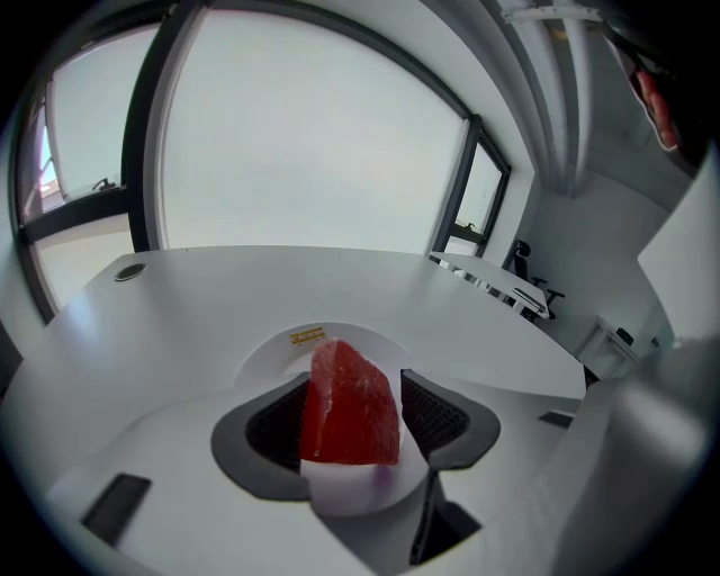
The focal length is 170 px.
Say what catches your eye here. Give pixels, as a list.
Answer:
- plate [272, 348]
- meat [351, 404]

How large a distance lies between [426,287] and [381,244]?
701 mm

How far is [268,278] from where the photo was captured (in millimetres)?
264

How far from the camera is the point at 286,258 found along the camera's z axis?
346 millimetres

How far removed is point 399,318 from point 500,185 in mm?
2067

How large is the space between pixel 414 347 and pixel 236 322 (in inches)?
8.68

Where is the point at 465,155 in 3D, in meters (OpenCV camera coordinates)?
(0.724, -0.930, 0.867)

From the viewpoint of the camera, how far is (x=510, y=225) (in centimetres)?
136.0

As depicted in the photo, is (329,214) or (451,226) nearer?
(329,214)

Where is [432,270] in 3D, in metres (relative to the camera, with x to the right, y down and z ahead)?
(0.218, -0.061, 0.481)

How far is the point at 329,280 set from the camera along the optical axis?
0.30 m

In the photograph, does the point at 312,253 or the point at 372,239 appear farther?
the point at 372,239

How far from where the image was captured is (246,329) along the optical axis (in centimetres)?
17.1

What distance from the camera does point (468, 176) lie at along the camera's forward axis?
944mm

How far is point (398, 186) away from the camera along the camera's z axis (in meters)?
0.85

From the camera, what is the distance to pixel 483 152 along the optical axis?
95.3 cm

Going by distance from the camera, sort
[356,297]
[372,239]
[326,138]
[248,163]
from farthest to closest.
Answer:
[372,239] → [326,138] → [248,163] → [356,297]

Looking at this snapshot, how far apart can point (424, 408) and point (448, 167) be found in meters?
1.38
